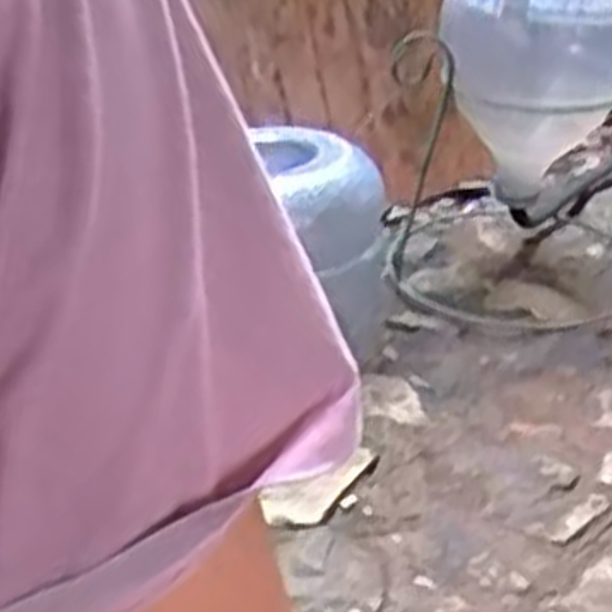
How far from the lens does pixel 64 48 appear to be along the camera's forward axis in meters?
0.270

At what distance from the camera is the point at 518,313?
5.248ft

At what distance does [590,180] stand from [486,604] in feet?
2.972

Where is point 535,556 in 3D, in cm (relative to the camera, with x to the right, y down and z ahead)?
(22.2, 24.1, 120.5)

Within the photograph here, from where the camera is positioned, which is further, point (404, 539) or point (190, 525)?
point (404, 539)

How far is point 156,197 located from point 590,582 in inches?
37.37

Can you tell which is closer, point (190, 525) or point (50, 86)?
point (50, 86)

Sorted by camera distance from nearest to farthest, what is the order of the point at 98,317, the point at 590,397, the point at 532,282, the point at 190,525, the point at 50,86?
the point at 50,86
the point at 98,317
the point at 190,525
the point at 590,397
the point at 532,282

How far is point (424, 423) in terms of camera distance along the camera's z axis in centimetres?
142.2

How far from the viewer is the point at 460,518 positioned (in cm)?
128.9

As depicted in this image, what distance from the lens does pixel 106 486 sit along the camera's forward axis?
1.073 feet

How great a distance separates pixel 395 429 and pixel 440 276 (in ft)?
1.242

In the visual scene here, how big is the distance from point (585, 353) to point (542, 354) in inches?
2.40

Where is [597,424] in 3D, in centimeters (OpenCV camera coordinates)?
(33.8, 13.7, 145.4)

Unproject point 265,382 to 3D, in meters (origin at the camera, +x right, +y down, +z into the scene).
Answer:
(-0.011, 0.021, 0.358)

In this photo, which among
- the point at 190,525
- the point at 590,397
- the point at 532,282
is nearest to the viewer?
the point at 190,525

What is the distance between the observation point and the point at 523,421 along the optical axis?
1422mm

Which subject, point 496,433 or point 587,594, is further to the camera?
point 496,433

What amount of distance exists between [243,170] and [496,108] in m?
1.166

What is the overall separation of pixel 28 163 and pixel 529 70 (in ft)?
4.145

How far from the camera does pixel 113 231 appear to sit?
0.981 feet

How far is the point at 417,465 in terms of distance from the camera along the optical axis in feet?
4.414

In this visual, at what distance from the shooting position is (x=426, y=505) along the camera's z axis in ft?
4.227
